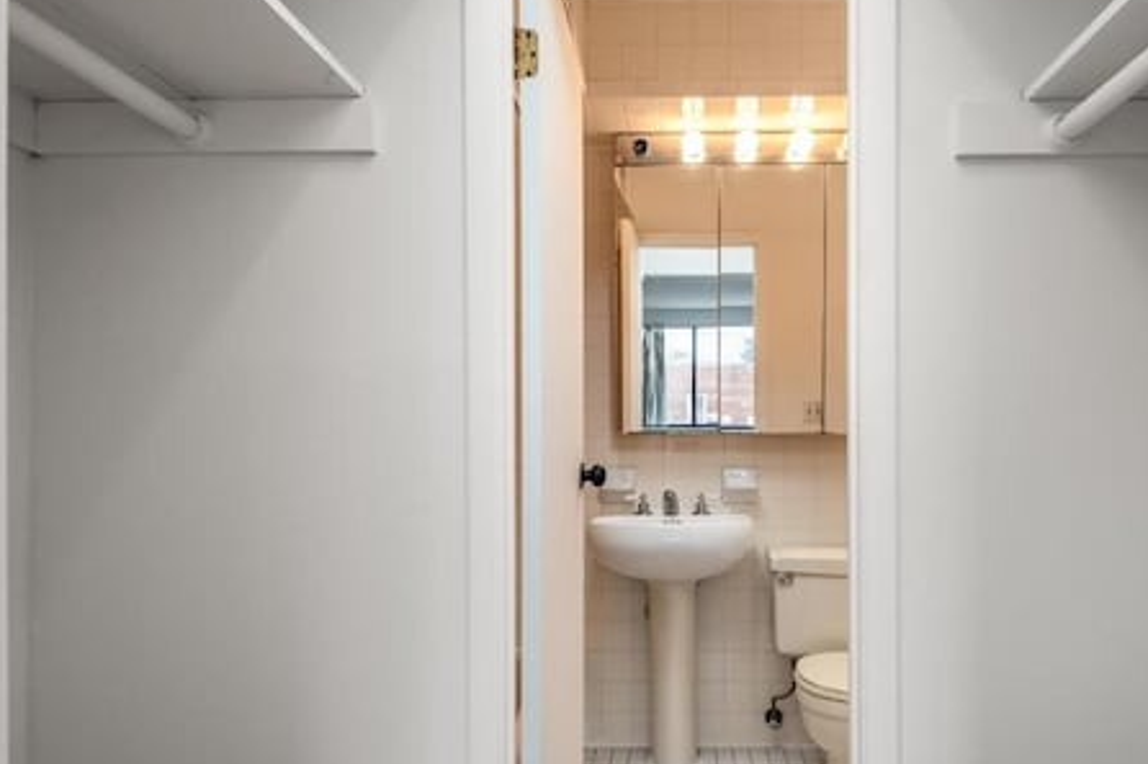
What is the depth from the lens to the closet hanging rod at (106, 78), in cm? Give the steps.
Opposite edges: (8, 16), (198, 136)
Physical size parallel to the image plane ≈ 26.9 cm
Size in pixels = sqrt((198 - 8)^2 + (136 - 16)^2) = 225 px
Focal length ≈ 820 px
Depth = focal length * physical size / size in pixels = 820 * 26.9 / 225 = 98.0 cm
